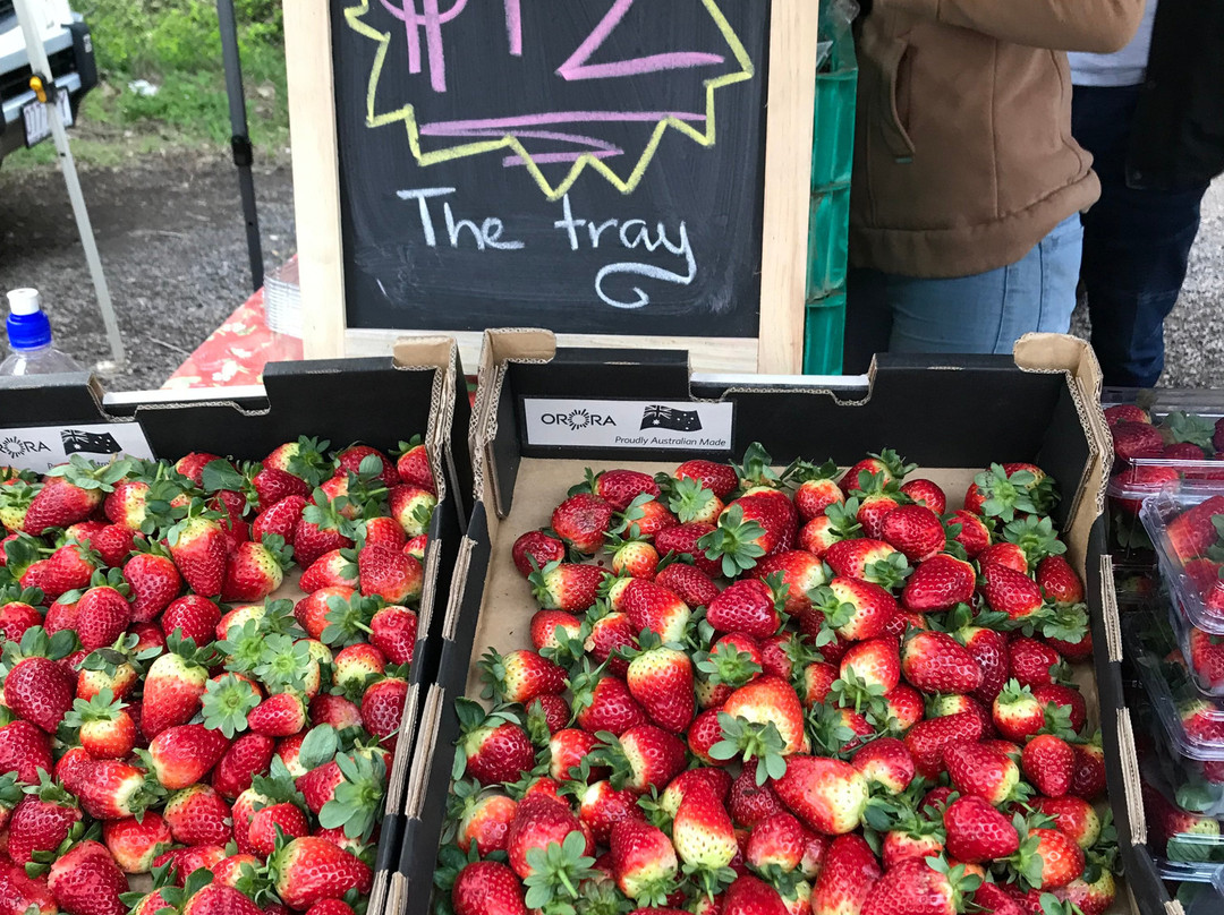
- Tell me: point column 912, row 675 or the white label sticker at column 628, row 425, which is nearer the camera?
- point column 912, row 675
- Estimate how far from the lens the ripe strawberry at column 704, row 837 is. Answer in cm.
- 61.5 cm
- Which is further off, point column 989, row 304 or point column 816, row 768?
- point column 989, row 304
- Q: distance between the white label sticker at column 628, row 425 and the ripe strawberry at column 704, row 837? Answer in cm.
- 23.9 cm
- Depth of point column 394, row 607 from the viewer? Answer in cm.
- 69.6 cm
- Tell me how far it is between point column 912, row 675 and point column 816, row 768. Answer in cm.
- 7.3 cm
